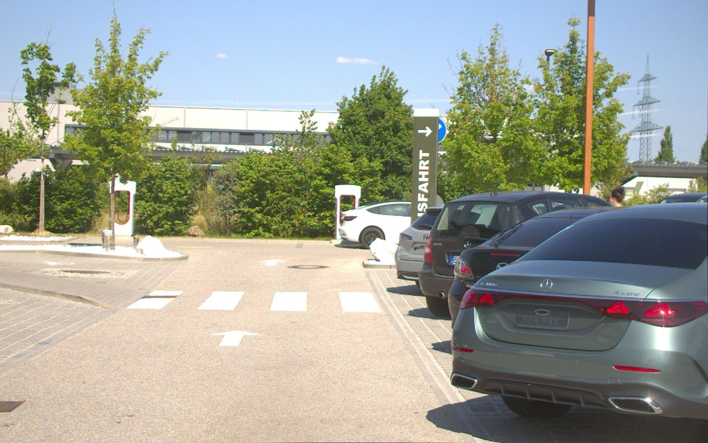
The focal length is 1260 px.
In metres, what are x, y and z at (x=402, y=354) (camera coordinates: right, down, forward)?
(0.49, 1.32, 12.18)

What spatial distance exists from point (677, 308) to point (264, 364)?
205 inches

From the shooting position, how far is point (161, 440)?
26.1ft

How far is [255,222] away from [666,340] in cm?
3515

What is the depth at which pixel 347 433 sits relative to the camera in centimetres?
819

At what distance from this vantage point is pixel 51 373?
10.8 m

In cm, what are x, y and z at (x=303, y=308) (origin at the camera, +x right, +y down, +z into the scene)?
(-65, 122, 1703)

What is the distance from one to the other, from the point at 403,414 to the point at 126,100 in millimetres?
19354

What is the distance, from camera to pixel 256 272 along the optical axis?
23.1 meters

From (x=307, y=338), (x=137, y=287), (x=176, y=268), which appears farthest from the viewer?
(x=176, y=268)

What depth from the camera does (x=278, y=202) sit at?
41.5 meters

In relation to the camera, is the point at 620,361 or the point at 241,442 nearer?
the point at 620,361

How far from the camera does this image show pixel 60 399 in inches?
373

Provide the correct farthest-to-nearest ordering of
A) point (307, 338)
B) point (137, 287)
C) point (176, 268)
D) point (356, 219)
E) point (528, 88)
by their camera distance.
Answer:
point (356, 219)
point (528, 88)
point (176, 268)
point (137, 287)
point (307, 338)

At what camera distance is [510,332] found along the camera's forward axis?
24.8 feet

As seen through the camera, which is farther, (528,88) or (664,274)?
(528,88)

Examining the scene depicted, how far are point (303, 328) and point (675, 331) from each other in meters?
8.01

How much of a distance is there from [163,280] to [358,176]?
64.7 feet

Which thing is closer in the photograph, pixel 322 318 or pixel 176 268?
pixel 322 318

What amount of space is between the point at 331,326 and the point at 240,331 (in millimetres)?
1153

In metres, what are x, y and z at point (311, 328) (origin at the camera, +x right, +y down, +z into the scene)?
(-0.47, 1.28, 14.69)

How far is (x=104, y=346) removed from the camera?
12833 mm

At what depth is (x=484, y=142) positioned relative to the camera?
1050 inches
